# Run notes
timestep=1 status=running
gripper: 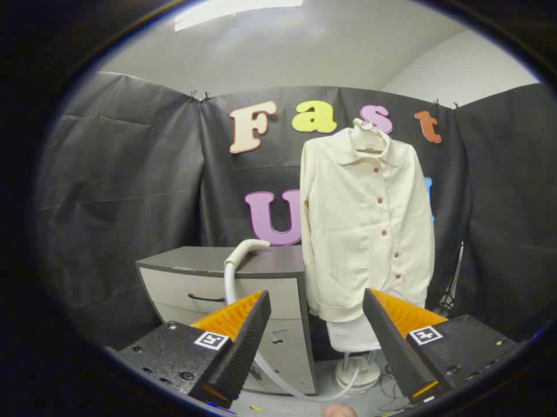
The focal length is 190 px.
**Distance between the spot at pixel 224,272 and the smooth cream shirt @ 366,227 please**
About 381 mm.

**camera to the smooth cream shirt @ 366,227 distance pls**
I'd say 450 mm.

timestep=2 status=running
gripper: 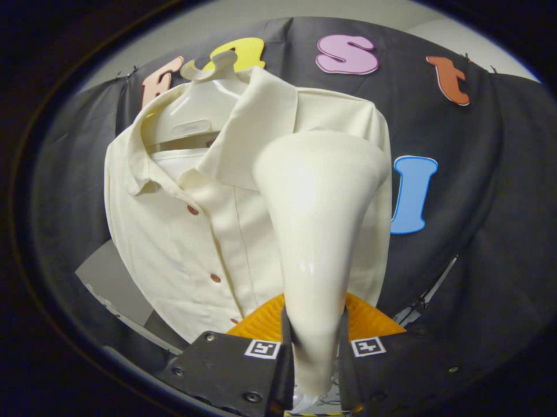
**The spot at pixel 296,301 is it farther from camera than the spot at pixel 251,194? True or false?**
false

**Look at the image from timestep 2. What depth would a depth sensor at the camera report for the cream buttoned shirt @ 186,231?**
Approximately 195 mm.

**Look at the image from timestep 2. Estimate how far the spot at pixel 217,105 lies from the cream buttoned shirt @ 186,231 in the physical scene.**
Straight line: 155 mm.

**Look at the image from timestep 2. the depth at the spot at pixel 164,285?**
229 mm, roughly.

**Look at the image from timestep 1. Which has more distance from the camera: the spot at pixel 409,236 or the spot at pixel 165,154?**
The spot at pixel 165,154 is farther.

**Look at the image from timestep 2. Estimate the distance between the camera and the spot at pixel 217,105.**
Somewhere near 159 mm.

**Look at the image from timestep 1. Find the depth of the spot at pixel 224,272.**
Roughly 425 mm.

